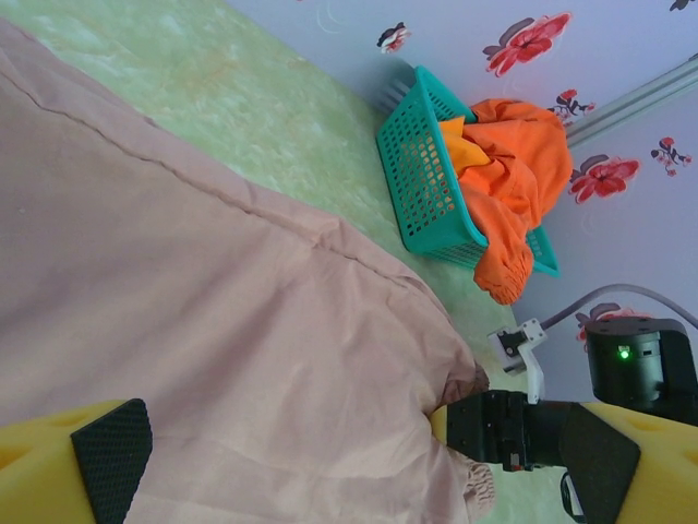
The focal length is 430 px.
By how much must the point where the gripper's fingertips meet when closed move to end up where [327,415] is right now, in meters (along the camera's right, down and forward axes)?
(-0.018, 0.091, 0.243)

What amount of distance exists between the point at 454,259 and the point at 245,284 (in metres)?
0.355

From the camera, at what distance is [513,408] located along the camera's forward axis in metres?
0.375

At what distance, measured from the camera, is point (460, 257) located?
585mm

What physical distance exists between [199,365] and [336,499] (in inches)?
5.65

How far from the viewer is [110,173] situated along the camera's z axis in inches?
10.81

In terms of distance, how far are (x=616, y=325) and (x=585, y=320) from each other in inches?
18.29

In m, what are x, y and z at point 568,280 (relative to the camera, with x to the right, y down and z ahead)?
(0.409, 0.034, 0.793)

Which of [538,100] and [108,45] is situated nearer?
[108,45]

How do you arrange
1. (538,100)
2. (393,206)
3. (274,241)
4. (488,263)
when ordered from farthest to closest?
1. (538,100)
2. (393,206)
3. (488,263)
4. (274,241)

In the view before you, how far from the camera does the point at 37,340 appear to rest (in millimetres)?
216

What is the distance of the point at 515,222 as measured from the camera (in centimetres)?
52.0

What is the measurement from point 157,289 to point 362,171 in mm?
339

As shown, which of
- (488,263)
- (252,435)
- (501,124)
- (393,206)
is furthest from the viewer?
(501,124)

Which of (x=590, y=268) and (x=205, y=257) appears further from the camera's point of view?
(x=590, y=268)

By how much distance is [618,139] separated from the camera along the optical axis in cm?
77.9

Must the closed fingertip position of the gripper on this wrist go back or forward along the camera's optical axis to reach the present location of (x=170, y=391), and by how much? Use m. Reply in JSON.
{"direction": "forward", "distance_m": 0.162}

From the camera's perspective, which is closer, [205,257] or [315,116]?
[205,257]

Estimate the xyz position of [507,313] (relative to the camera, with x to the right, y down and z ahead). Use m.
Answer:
(0.281, 0.092, 0.757)

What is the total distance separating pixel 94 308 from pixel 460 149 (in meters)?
0.462

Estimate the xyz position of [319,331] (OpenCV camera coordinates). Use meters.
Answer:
(-0.026, 0.060, 0.369)

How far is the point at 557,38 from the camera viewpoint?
0.609 m

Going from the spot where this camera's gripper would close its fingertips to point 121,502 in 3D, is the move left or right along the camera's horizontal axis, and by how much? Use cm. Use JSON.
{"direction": "left", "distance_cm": 4.6}

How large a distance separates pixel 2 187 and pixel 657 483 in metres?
0.299

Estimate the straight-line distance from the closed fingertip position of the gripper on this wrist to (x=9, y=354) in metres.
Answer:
0.200

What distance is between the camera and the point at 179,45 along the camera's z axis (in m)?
0.385

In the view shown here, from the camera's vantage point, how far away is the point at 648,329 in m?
0.328
